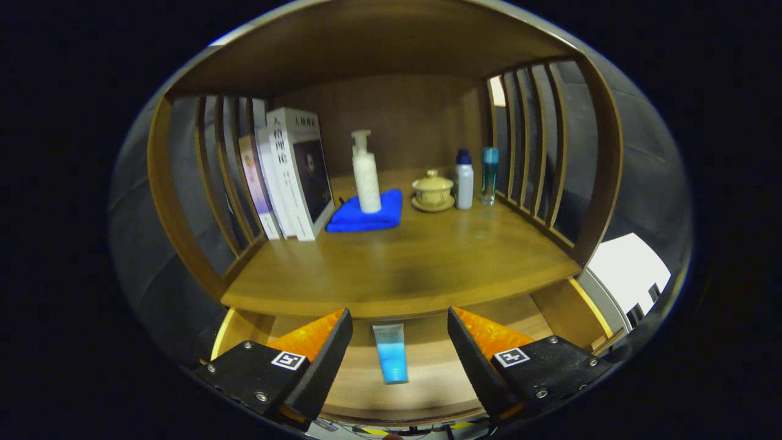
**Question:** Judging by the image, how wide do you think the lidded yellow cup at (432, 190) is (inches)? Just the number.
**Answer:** 2.9

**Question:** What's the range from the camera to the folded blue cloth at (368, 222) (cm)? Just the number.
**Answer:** 36.1

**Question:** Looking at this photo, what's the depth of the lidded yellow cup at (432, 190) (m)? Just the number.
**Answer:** 0.371

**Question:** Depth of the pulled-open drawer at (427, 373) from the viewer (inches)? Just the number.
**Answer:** 7.9

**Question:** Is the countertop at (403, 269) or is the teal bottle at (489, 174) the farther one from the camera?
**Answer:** teal bottle

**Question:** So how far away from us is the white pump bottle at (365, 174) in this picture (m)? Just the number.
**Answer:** 0.360

